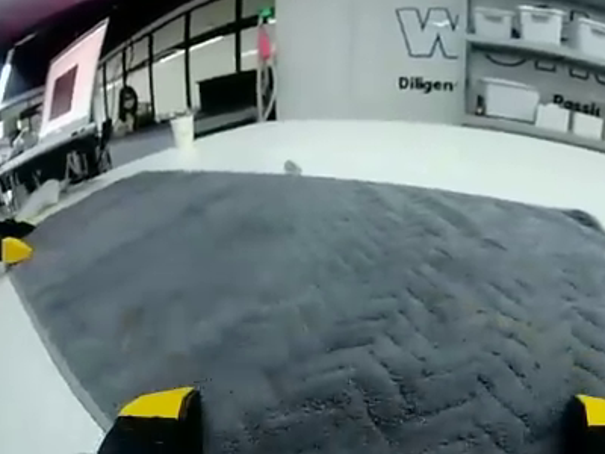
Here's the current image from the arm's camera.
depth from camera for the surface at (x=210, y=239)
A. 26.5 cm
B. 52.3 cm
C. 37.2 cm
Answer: A.
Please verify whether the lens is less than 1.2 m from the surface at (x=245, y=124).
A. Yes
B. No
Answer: B.
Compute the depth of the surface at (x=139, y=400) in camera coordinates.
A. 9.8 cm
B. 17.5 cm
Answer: A.
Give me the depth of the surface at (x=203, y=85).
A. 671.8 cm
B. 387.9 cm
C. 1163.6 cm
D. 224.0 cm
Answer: B.
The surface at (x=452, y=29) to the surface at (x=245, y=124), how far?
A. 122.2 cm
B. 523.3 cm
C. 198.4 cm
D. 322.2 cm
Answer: C.
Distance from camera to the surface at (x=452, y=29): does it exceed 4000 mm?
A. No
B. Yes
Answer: A.
